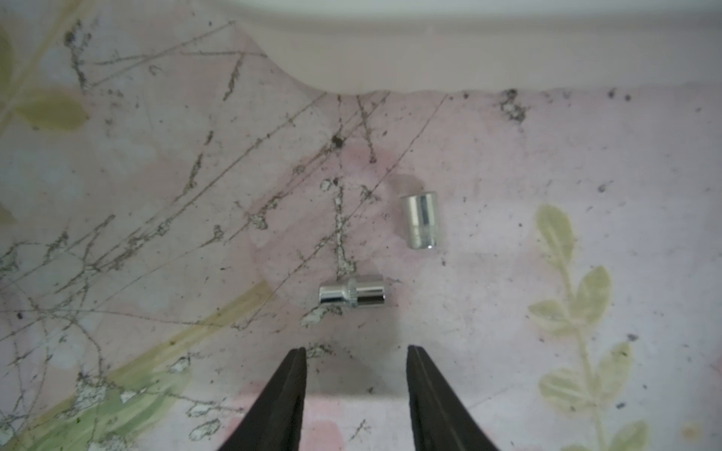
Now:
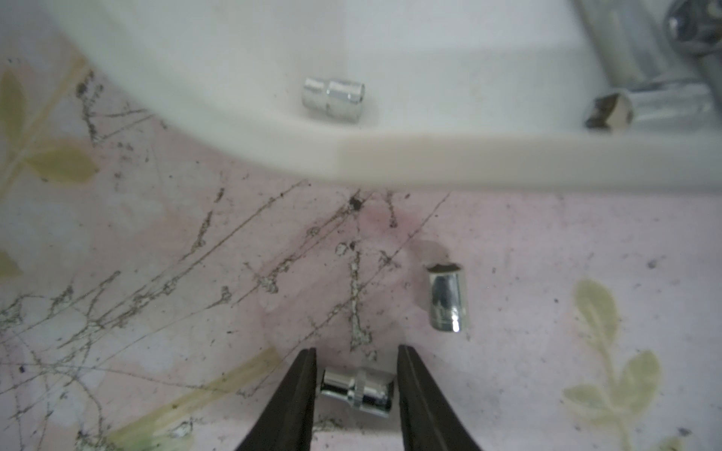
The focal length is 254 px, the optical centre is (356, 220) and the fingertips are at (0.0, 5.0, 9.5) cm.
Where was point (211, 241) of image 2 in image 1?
[203, 182]
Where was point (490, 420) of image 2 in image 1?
[465, 337]
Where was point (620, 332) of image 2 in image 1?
[576, 251]
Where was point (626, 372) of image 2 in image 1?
[582, 286]
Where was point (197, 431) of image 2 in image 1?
[195, 365]
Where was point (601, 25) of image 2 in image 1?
out of view
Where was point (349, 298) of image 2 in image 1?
[334, 231]
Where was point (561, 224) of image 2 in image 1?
[523, 155]
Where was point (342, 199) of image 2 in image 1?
[324, 138]
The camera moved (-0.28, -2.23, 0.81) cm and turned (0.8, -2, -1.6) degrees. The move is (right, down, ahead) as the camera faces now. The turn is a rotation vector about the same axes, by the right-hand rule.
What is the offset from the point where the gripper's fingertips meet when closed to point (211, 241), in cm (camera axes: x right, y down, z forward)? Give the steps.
In image 1: (203, 182)
Lens distortion: small
With the camera's turn undone = (203, 182) rotated by (-0.8, 2, 1.6) degrees = (216, 182)
Disparity in y = 182 - 241 = -59 px
Pixels from centre = 182 - 220 = -38 px
Depth = (focal length * move down - pixels from centre * move ahead) / disparity = (254 * (-2.23) - (-38) * 0.81) / (-59) = (-566.42 - (-30.78)) / (-59) = -535.64 / (-59) = 9.1 cm
Right of the camera = (x - centre x) * depth / focal length = (211 - 356) * 9.1 / 254 = -5.2 cm
Down from the camera = (y - centre y) * depth / focal length = (241 - 220) * 9.1 / 254 = 0.8 cm
From the fingertips = (right, down, depth) - fingertips = (-5.2, 0.8, 9.1) - (0.0, 5.0, 9.5) = (-5.2, -4.2, -0.4) cm
Would the fingertips close on that exact spot? no
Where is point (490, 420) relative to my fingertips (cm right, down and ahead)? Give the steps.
In image 1: (465, 337)
Lens distortion: small
With the camera's turn undone = (465, 337) rotated by (-0.8, 2, 1.6) degrees = (473, 346)
Disparity in y = 346 - 420 = -74 px
Pixels from centre = 346 - 220 = 126 px
Depth = (focal length * move down - pixels from centre * move ahead) / disparity = (254 * (-2.23) - 126 * 0.81) / (-74) = (-566.42 - 102.06) / (-74) = -668.48 / (-74) = 9.0 cm
Right of the camera: about 4.8 cm
Down from the camera: about 6.7 cm
From the fingertips = (right, down, depth) - fingertips = (4.8, 6.7, 9.0) - (0.0, 5.0, 9.5) = (4.8, 1.7, -0.5) cm
Would the fingertips close on that exact spot? maybe
